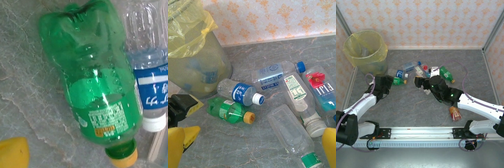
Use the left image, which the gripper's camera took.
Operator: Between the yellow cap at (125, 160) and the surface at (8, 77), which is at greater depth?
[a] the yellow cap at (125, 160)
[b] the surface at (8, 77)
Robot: a
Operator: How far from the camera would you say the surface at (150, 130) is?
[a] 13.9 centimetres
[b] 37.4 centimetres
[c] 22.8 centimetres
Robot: c
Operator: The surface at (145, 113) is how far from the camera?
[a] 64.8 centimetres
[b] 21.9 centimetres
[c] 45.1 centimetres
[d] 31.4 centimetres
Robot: b
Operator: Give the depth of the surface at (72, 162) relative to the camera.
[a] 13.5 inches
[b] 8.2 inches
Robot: b
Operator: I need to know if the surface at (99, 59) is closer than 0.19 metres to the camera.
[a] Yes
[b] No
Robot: a
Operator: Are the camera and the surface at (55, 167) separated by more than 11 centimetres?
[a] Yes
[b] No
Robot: a
